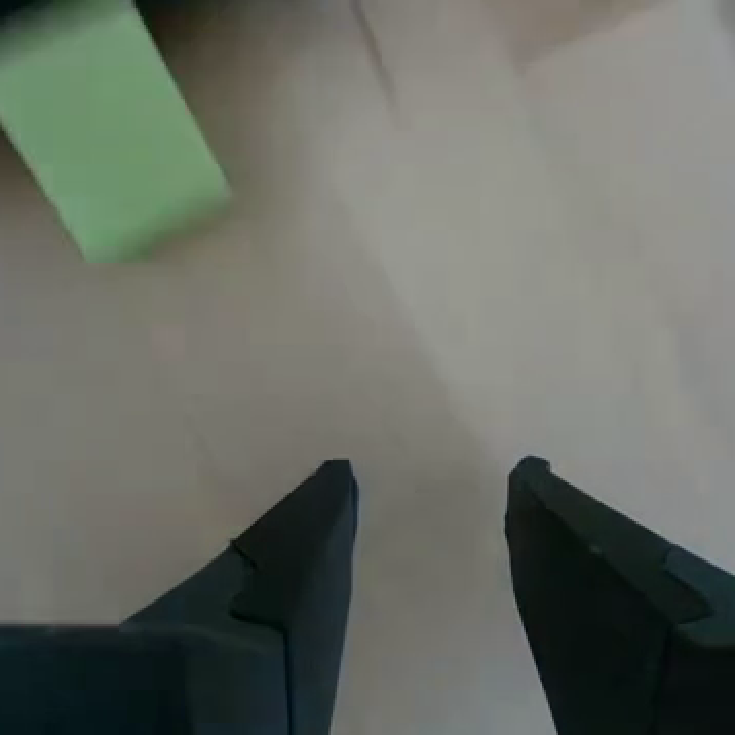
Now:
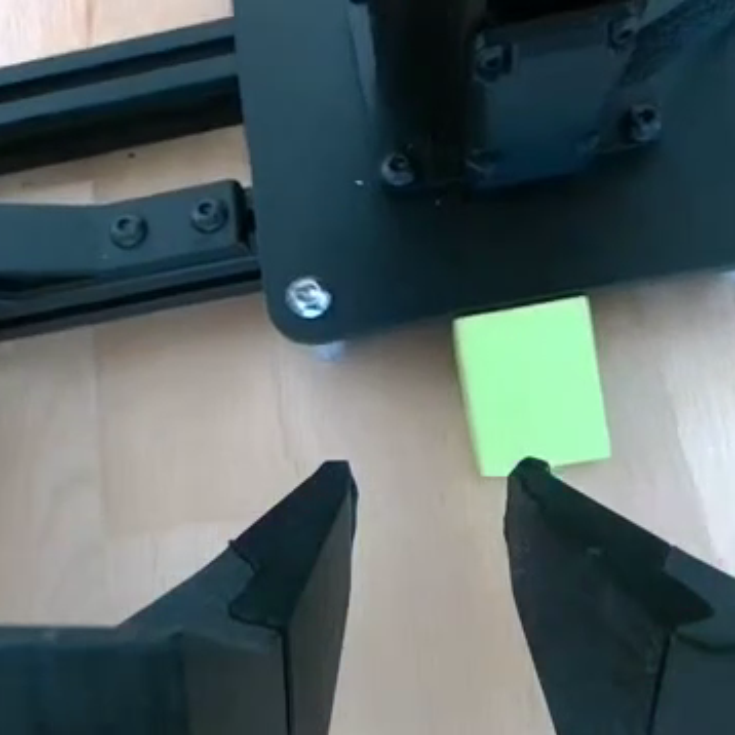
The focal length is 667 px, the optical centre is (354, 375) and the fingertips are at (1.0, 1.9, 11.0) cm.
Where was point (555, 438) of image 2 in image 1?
[156, 188]
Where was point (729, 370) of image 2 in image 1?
[343, 50]
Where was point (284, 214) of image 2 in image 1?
out of view
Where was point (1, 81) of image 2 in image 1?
out of view
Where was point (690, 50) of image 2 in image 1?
out of view
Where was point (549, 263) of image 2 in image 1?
out of view
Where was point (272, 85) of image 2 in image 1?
out of view
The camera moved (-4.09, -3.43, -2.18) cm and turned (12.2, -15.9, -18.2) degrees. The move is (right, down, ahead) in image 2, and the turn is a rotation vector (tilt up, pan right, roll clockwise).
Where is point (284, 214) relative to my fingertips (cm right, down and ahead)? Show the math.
Same point in image 1: out of view, so can't triangulate
Estimated depth ≈ 16.0 cm
Right of the camera = (x − centre x) × depth ÷ focal length = (284 − 354) × 16.0 ÷ 667 = -1.7 cm
Down from the camera = (y − centre y) × depth ÷ focal length = (214 − 375) × 16.0 ÷ 667 = -3.9 cm
From the fingertips = (right, down, depth) − fingertips = (-1.7, -3.9, 16.0) − (1.0, 1.9, 11.0) = (-2.7, -5.8, 5.0) cm
If I closed now, would that point be between the fingertips? no
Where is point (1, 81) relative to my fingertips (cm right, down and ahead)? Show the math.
Same point in image 1: out of view, so can't triangulate
Estimated depth ≈ 18.9 cm
Right of the camera ≈ -10.1 cm
Down from the camera ≈ -8.5 cm
From the fingertips = (right, down, depth) − fingertips = (-10.1, -8.5, 18.9) − (1.0, 1.9, 11.0) = (-11.1, -10.4, 7.9) cm
If I closed now, would that point be between the fingertips? no
